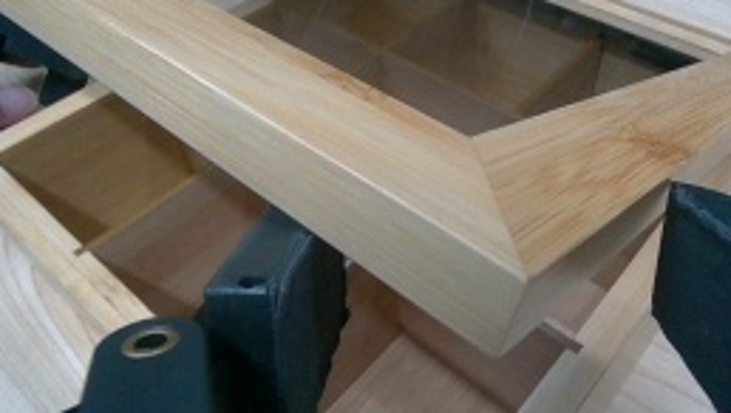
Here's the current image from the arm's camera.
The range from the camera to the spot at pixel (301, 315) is 7.9 cm.
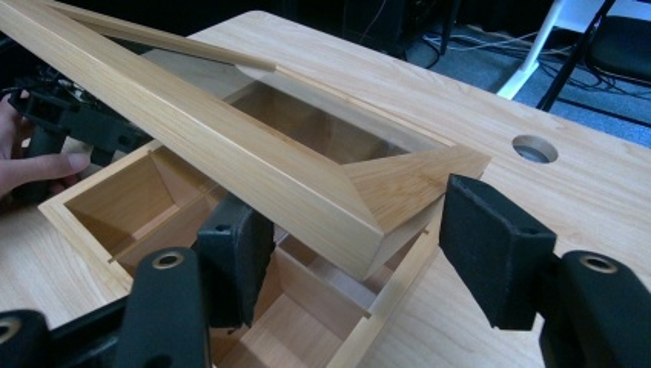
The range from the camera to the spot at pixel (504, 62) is 165.2 cm.
